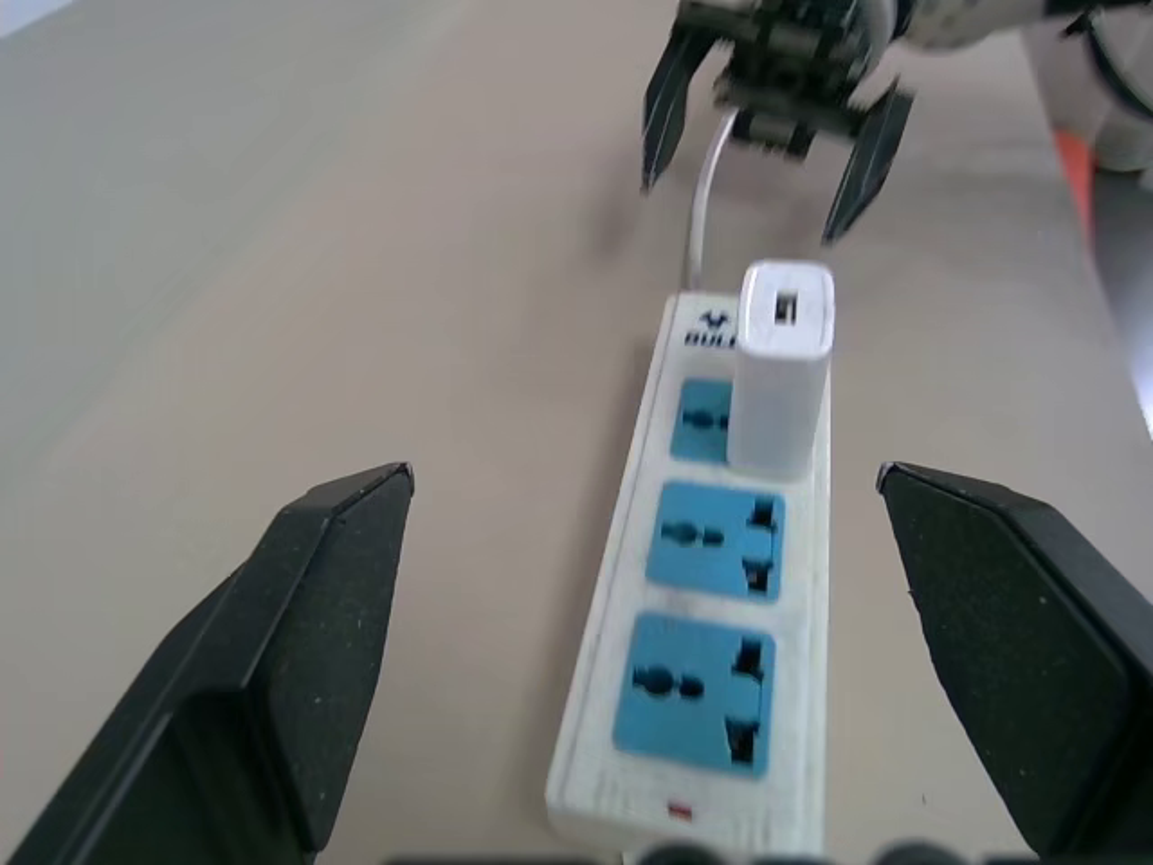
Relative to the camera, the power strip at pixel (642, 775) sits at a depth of 0.16 meters.
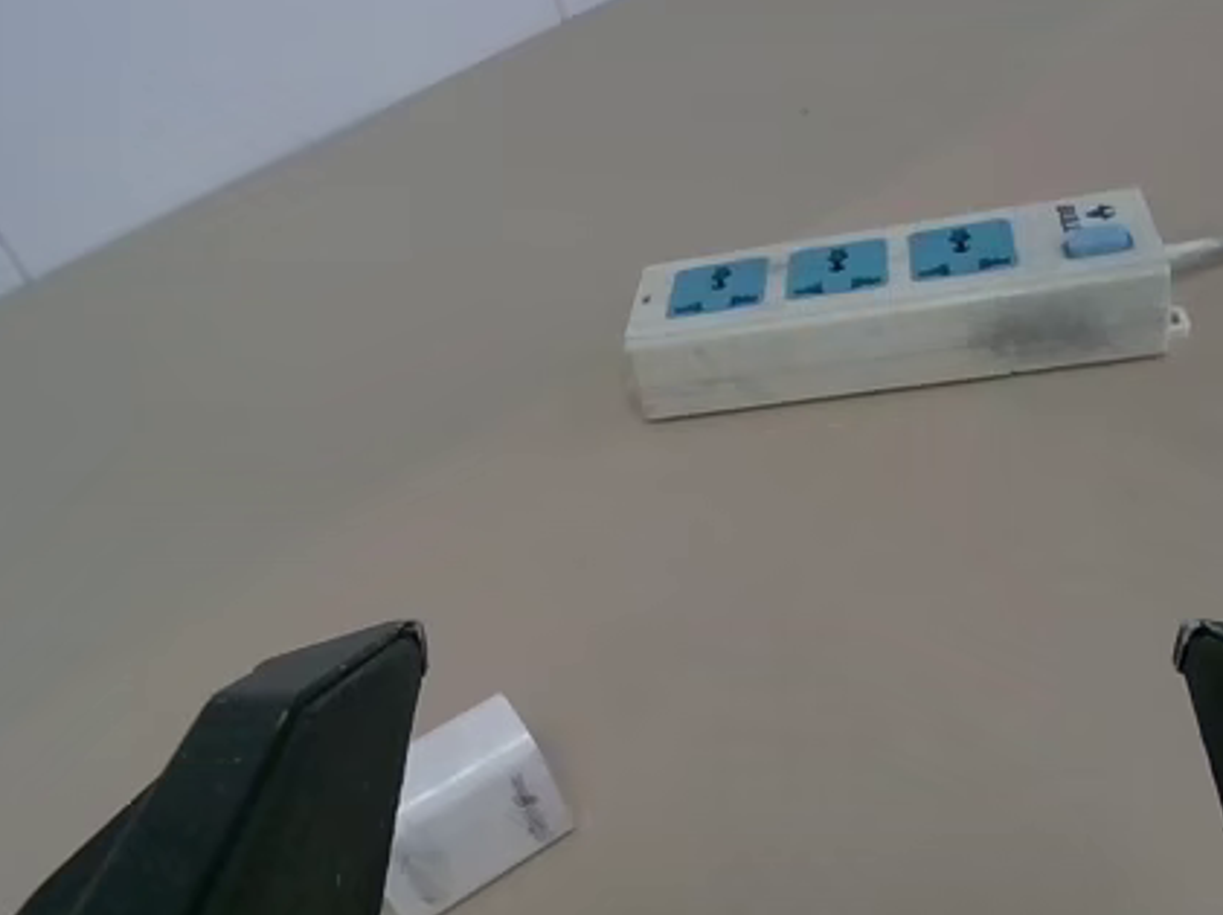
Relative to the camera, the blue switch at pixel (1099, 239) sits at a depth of 0.35 meters.
